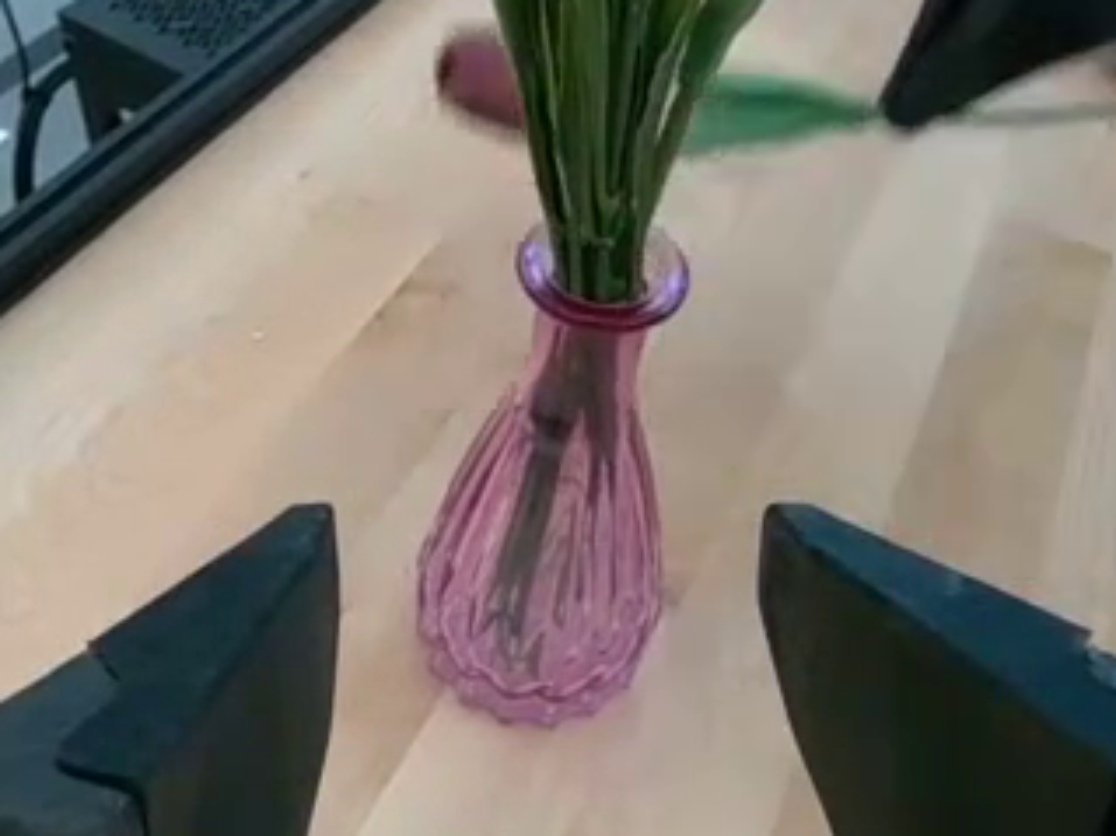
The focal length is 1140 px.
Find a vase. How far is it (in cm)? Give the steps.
Location: (537, 557)
Opposite edges: (461, 468), (653, 485)
Apparent size = sqrt((653 - 461)^2 + (485 - 468)^2) = 193 px
Physical size: about 4.9 cm
Depth = focal length * physical size / apparent size = 1140 * 4.9 / 193 = 28.9 cm
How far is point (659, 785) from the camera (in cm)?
31.1
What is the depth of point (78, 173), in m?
0.446
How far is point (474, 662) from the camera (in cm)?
31.7
